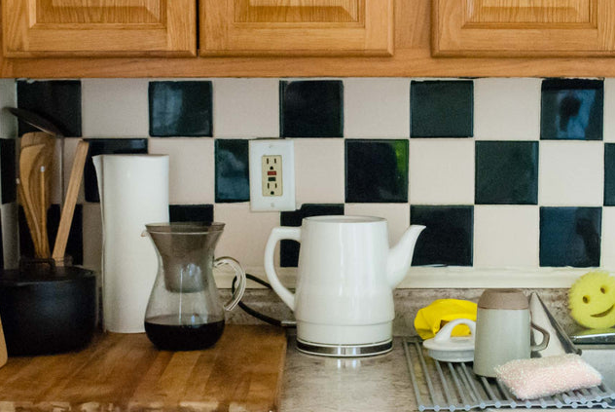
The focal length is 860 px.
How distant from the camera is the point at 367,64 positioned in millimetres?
1558

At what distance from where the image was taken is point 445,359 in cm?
157

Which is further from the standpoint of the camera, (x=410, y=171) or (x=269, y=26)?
(x=410, y=171)

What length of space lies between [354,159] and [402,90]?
0.60ft

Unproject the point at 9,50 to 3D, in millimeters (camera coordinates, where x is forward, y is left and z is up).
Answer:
(1567, 535, 280)

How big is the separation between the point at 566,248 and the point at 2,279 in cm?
116

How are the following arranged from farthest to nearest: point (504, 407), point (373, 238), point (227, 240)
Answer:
point (227, 240) → point (373, 238) → point (504, 407)

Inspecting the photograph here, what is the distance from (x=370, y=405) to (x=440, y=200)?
64 centimetres

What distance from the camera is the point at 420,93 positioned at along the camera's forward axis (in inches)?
73.6

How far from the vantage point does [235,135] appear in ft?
6.22

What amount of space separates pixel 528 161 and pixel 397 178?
0.29 m

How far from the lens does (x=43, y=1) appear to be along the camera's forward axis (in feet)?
5.12

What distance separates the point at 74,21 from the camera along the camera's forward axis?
1557 millimetres

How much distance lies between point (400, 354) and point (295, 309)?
8.7 inches

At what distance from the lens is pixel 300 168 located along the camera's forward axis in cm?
189

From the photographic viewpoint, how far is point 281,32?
153 centimetres

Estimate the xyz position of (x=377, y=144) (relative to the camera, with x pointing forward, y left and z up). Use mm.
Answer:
(1880, -152, 134)

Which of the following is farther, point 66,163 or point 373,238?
point 66,163

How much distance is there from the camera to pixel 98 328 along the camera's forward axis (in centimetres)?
185

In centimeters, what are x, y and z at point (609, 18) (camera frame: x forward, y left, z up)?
(150, -53, 33)

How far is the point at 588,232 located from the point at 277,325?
70 cm

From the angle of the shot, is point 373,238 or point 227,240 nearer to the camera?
point 373,238

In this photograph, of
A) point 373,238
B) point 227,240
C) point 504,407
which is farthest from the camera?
point 227,240
